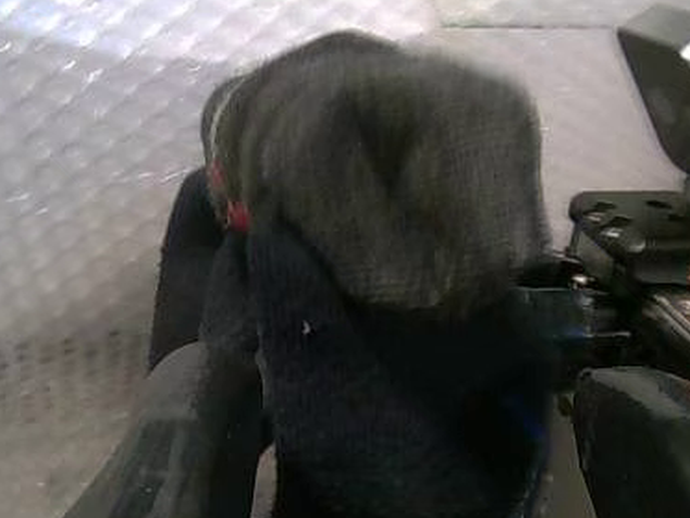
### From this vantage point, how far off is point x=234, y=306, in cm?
approx. 11.9cm

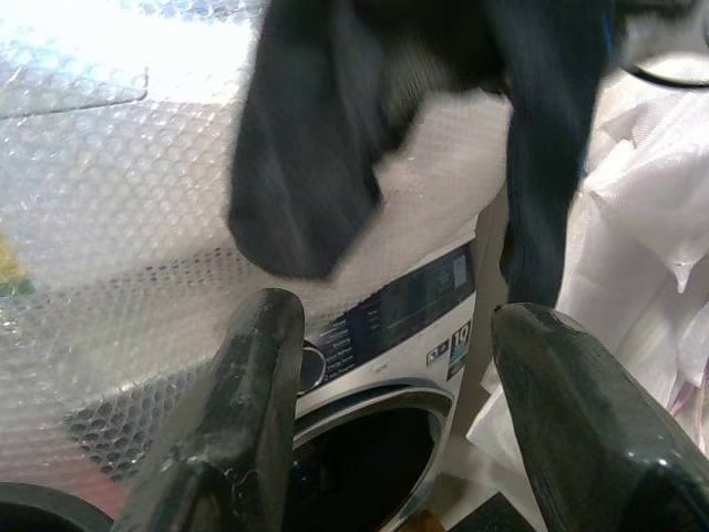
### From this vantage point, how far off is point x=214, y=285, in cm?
approx. 30.5cm

